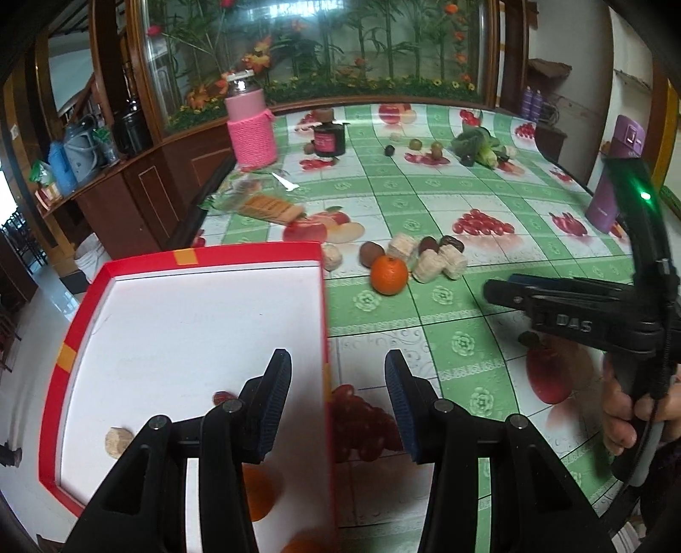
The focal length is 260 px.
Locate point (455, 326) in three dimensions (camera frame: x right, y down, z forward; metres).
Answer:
(0.095, 0.032, 0.196)

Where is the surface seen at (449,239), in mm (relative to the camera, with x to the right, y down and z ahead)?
(110, -48, 241)

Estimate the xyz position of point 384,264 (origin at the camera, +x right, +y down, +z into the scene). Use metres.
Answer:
(0.037, -0.019, 0.208)

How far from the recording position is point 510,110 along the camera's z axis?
108.0cm

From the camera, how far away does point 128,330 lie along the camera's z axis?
0.624ft

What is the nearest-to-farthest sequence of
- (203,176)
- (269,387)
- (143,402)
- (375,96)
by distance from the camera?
(269,387), (143,402), (375,96), (203,176)

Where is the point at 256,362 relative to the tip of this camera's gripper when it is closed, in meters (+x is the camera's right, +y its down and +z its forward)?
(-0.059, 0.019, 0.048)

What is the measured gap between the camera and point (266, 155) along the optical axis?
0.41m

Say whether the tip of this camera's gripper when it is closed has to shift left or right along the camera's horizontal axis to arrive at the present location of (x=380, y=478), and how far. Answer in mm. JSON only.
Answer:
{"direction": "right", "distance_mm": 26}

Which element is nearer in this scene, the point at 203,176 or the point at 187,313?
the point at 187,313

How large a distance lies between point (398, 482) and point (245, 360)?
13.5 centimetres

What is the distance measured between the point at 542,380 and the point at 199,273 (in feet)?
1.07

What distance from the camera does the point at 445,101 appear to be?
1.04 m

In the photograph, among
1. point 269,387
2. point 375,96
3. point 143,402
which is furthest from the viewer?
point 375,96

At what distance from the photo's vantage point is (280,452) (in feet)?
0.45

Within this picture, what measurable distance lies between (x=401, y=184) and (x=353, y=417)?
1.030 ft

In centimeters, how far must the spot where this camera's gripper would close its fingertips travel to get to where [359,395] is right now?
5.4

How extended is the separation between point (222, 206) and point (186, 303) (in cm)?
18.7

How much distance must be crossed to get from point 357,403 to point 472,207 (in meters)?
0.29

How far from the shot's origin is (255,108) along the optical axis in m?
0.34

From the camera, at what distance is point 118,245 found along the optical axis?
1.13m

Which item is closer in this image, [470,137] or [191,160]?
[470,137]

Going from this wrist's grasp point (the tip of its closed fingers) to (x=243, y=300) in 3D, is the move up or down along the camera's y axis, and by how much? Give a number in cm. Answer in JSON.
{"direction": "up", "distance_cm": 2.3}

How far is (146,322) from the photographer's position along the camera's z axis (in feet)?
0.65

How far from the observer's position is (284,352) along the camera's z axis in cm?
11.5

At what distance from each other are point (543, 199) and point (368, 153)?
13.08 inches

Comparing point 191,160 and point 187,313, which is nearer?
point 187,313
